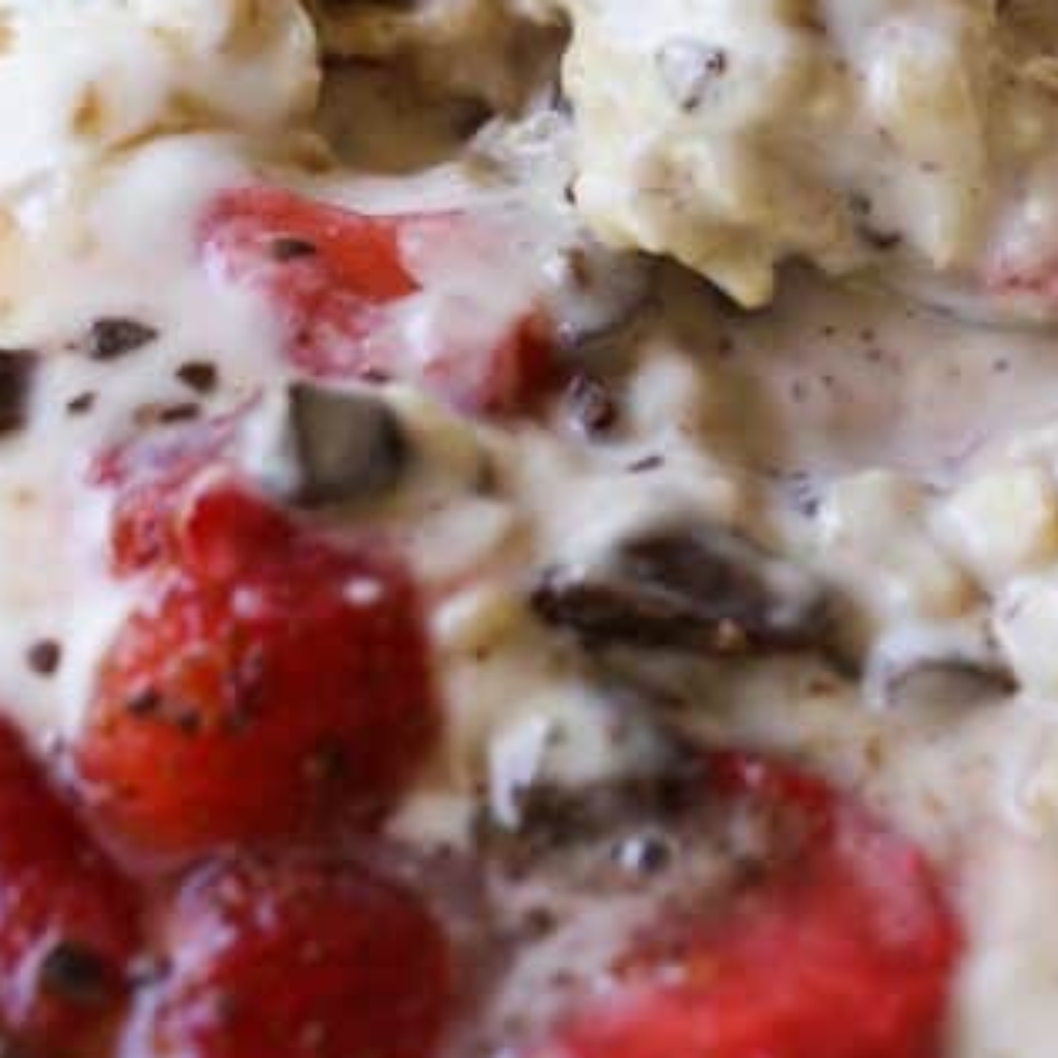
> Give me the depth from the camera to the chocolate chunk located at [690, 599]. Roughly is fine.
36 centimetres
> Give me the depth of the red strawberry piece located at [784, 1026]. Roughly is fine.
34 centimetres
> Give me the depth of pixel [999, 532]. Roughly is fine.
36 centimetres
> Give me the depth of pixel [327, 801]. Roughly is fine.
35 centimetres
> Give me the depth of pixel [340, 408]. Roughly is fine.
36 centimetres
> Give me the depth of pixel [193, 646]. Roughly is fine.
35 centimetres
